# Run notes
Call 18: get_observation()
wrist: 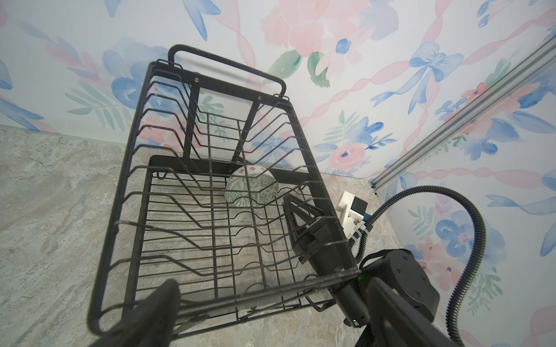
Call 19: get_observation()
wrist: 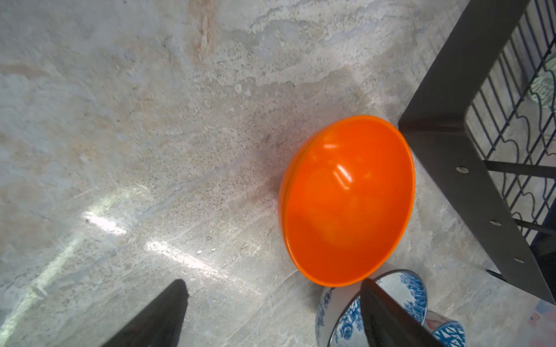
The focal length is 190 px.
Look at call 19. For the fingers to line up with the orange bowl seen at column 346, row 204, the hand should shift 0.067 meters to the right.
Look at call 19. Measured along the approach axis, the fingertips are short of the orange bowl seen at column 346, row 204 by 0.083 meters.
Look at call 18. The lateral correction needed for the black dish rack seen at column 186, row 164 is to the left.
